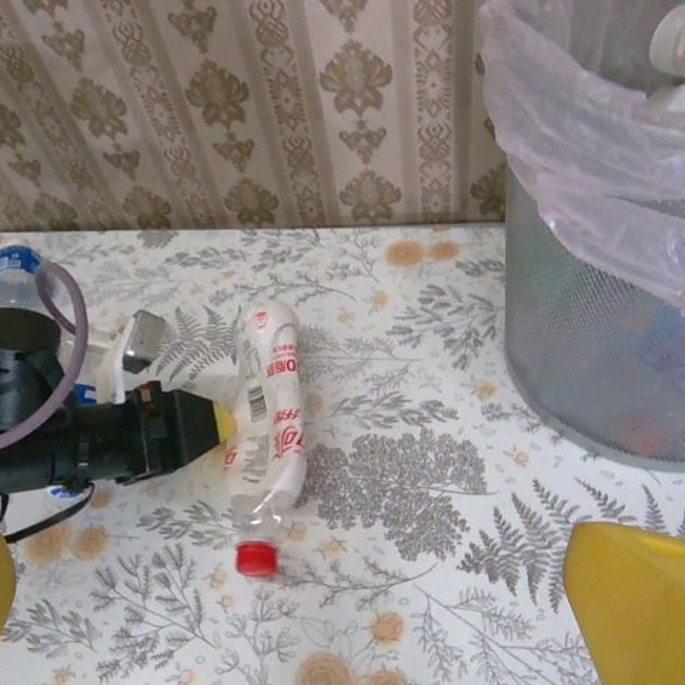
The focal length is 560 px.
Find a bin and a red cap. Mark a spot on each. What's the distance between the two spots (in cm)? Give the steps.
Bin: at (621, 343), depth ≈ 31.8 cm
Red cap: at (256, 557), depth ≈ 38.7 cm
Offset in the image plane ≈ 26.1 cm
Depth offset = 38.7 − 31.8 = 6.9 cm
Distance = √(offset in the image plane² + depth offset²) = √(26.1² + 6.9²) = 27.0 cm
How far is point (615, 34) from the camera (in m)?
0.361
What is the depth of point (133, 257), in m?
0.688
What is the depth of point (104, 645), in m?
0.408
